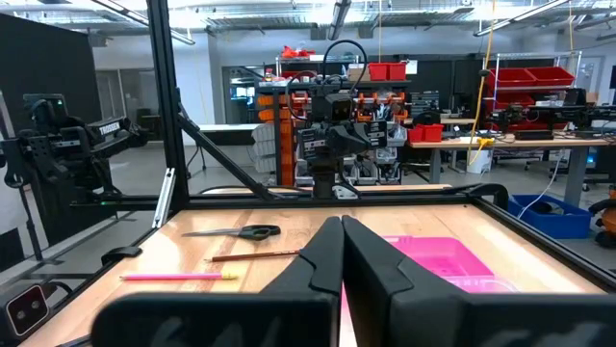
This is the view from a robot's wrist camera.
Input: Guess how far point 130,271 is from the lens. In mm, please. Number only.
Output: 478
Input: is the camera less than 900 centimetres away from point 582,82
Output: Yes
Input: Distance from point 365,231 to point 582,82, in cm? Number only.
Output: 575.7
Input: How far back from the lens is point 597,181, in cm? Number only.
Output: 305.8
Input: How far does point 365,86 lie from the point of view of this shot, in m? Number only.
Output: 2.142
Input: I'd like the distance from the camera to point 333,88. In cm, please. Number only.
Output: 60.3
